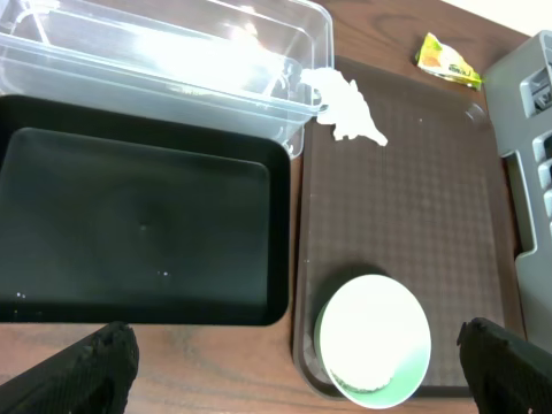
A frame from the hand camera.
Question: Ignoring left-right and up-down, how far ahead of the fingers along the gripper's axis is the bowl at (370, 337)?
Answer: 21.6 cm

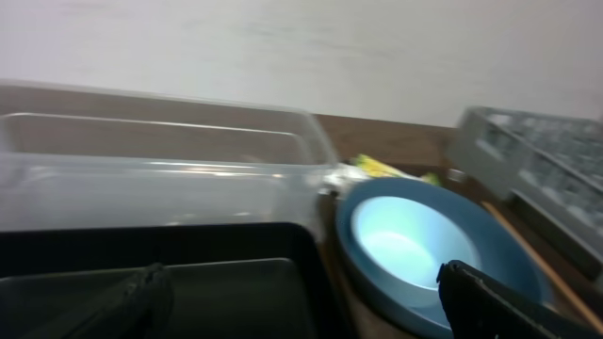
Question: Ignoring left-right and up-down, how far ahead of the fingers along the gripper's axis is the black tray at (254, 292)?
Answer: 12.3 cm

